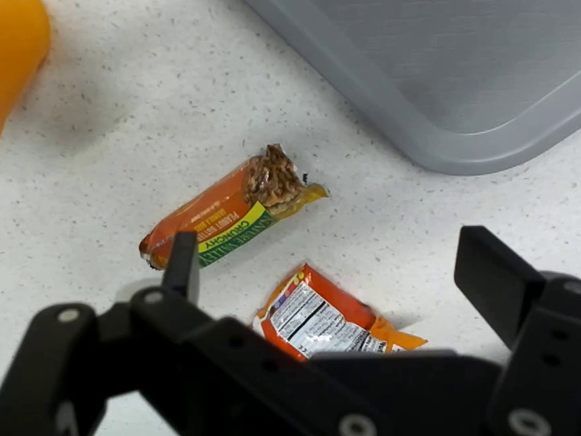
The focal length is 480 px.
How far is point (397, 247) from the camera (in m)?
0.34
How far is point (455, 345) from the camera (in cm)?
40.6
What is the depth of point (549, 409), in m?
0.07
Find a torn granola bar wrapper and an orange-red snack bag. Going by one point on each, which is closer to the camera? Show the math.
Torn granola bar wrapper: at (261, 194), depth ~ 28.8 cm
Orange-red snack bag: at (313, 319), depth ~ 34.8 cm
Compare the depths: 28.8 < 34.8
Closer: torn granola bar wrapper
